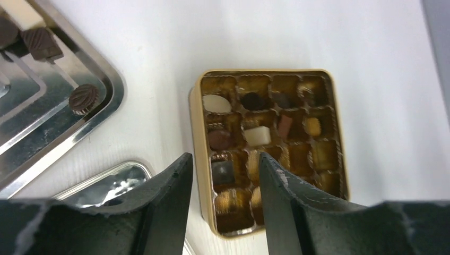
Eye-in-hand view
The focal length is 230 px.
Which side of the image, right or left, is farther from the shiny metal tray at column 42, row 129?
Right.
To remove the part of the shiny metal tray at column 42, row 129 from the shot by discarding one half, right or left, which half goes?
Left.
